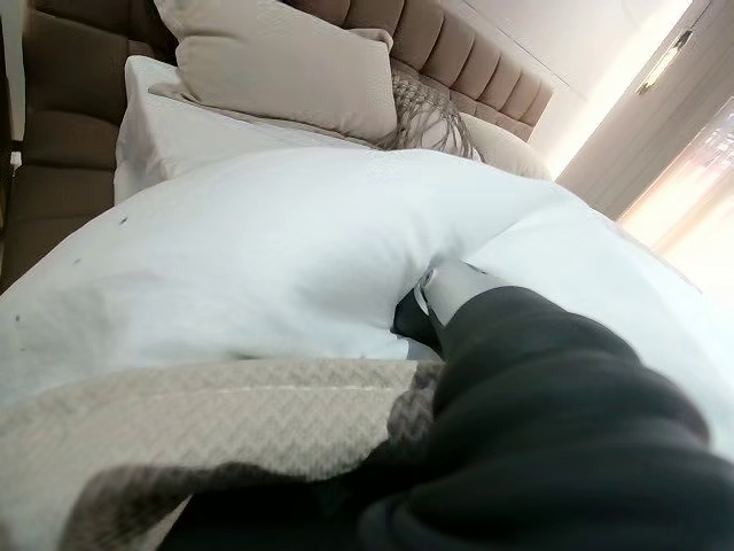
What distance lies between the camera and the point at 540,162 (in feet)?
4.488

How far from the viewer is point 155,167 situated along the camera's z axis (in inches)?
19.25

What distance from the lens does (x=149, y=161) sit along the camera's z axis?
0.515 meters

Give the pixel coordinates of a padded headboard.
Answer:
(459,47)

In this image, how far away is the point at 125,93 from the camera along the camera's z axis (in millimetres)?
788

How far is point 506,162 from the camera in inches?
46.94
